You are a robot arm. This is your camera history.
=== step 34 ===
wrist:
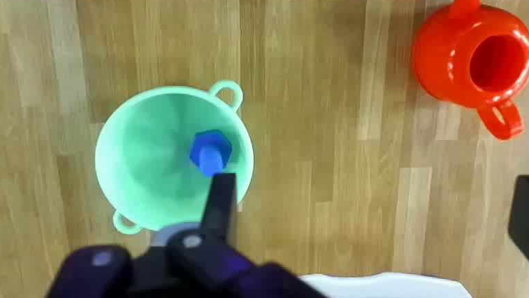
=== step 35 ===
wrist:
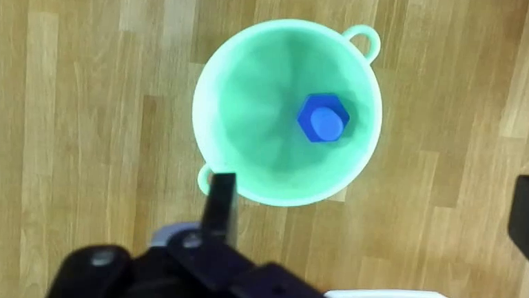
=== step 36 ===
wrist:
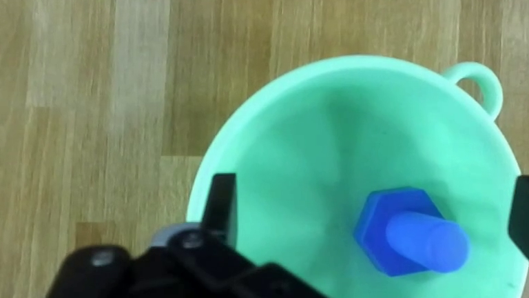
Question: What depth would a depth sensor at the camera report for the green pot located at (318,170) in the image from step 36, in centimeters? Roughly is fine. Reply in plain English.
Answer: Looks like 27 cm.

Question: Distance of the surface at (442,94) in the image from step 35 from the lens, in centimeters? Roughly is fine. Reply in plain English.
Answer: Looks like 46 cm.

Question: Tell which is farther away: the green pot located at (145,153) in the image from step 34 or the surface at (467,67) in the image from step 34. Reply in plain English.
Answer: I'd go with the green pot located at (145,153) in the image from step 34.

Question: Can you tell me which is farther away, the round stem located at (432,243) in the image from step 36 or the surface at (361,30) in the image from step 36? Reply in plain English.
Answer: The surface at (361,30) in the image from step 36 lies farther out.

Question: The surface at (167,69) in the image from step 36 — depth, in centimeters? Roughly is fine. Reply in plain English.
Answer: The surface at (167,69) in the image from step 36 sits about 26 cm away.

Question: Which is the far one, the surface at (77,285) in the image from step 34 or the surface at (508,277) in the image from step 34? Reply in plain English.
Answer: That would be the surface at (508,277) in the image from step 34.

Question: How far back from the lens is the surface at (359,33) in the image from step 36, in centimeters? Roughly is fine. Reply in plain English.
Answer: About 28 cm from the camera.

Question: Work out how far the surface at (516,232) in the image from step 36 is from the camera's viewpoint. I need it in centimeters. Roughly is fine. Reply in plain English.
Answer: I'd estimate 16 cm.

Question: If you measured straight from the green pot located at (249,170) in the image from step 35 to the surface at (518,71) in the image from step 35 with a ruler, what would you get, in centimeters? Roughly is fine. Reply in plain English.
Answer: Just about 27 cm.

